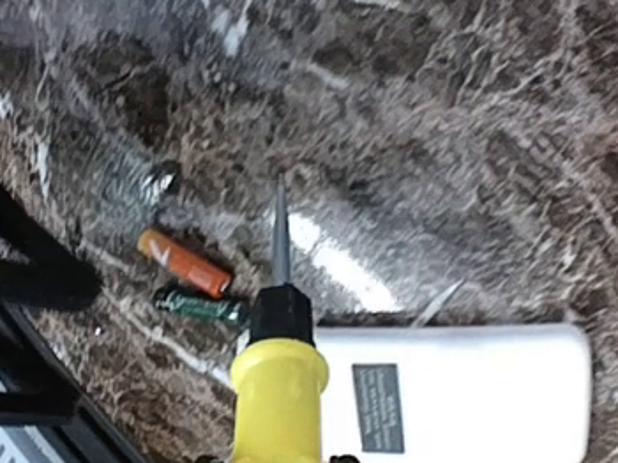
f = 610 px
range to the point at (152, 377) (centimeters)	28
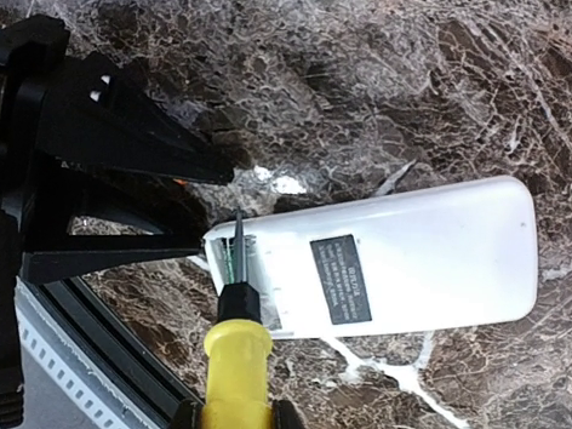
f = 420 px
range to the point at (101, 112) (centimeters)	12
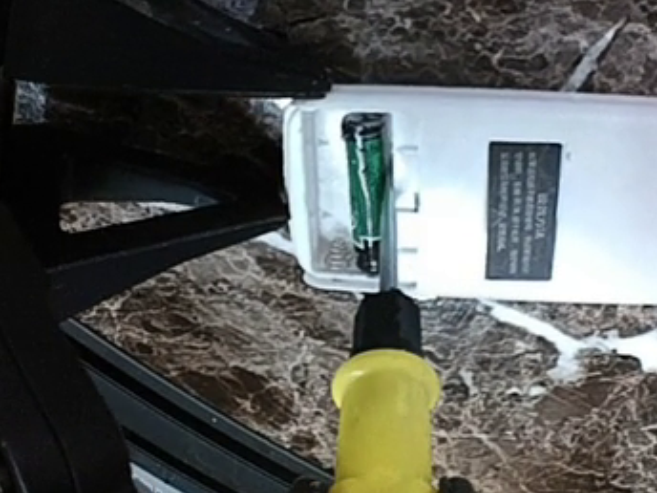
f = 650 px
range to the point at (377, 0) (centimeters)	15
